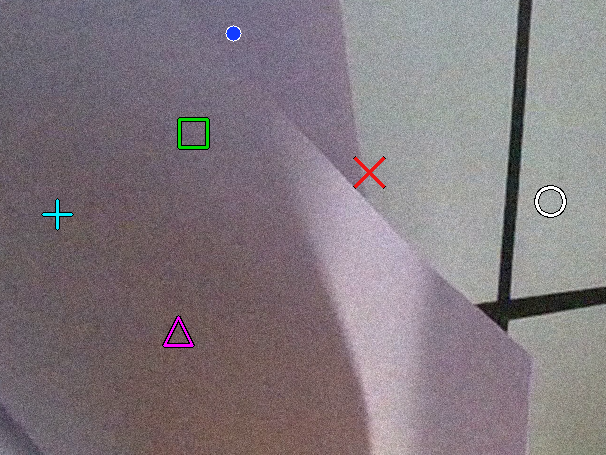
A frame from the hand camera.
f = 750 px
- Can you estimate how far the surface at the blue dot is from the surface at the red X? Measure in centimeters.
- 2.8 centimetres
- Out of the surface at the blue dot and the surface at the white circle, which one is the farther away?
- the surface at the white circle
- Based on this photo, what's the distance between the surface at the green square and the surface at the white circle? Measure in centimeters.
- 8.3 centimetres
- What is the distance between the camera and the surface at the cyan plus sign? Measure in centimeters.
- 7.6 centimetres
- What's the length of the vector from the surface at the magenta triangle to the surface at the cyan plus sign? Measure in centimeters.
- 1.7 centimetres
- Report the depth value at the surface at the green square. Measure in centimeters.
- 8.4 centimetres
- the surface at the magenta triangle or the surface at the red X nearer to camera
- the surface at the magenta triangle
